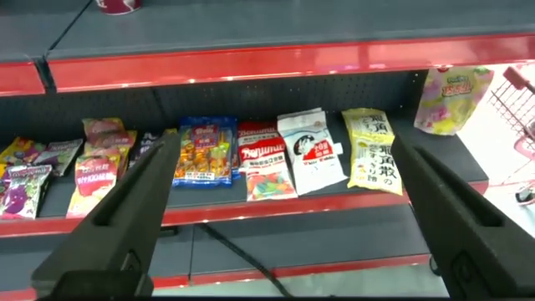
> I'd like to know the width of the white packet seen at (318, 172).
12.0 cm
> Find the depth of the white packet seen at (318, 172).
70.4 cm
